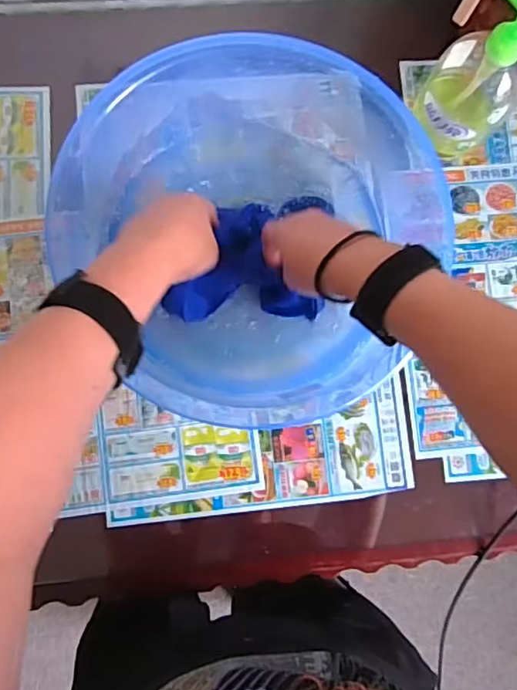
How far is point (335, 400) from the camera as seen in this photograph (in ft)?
1.860

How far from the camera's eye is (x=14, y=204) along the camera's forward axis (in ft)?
1.933

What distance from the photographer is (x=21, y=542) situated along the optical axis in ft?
0.850

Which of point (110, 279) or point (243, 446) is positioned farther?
point (243, 446)

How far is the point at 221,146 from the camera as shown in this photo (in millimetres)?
591

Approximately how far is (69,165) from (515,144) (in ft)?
1.514

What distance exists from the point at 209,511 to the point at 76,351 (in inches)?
11.54

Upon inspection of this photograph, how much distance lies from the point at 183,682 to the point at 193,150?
18.05 inches

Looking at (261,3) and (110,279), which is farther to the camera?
(261,3)

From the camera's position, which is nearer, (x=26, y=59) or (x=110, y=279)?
(x=110, y=279)

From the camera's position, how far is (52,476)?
282 mm

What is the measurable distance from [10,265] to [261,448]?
0.304m

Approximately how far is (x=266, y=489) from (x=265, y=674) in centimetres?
24.5

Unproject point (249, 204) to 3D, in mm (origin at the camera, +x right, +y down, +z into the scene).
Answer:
(-9, -136, 568)

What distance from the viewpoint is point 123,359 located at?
1.118ft

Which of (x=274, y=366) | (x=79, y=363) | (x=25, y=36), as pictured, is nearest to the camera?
(x=79, y=363)

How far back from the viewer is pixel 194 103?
60.7 cm

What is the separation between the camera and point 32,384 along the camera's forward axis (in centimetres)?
28.1

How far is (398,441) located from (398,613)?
0.873 metres

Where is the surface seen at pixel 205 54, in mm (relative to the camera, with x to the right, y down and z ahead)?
(-45, -244, 500)

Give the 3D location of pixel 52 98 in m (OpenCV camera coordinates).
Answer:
(-0.218, -0.260, 0.623)

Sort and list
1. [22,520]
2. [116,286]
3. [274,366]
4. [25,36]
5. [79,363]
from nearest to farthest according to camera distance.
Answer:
[22,520]
[79,363]
[116,286]
[274,366]
[25,36]

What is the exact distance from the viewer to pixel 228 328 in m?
0.534
